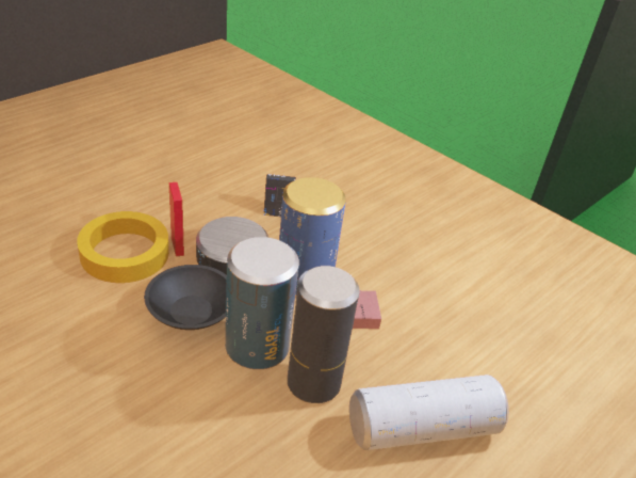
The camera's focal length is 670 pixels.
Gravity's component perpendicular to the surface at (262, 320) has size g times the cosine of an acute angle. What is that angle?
about 90 deg
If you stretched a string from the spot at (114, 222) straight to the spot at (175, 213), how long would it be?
about 9.7 cm
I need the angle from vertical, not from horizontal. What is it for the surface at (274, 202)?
about 0 deg
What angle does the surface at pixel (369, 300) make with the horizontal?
about 0 deg
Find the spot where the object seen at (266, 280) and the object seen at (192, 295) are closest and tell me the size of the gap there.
about 0.5 cm
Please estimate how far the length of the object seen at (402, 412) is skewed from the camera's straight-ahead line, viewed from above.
about 72 deg
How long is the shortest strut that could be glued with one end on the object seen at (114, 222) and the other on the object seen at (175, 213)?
about 0.6 cm
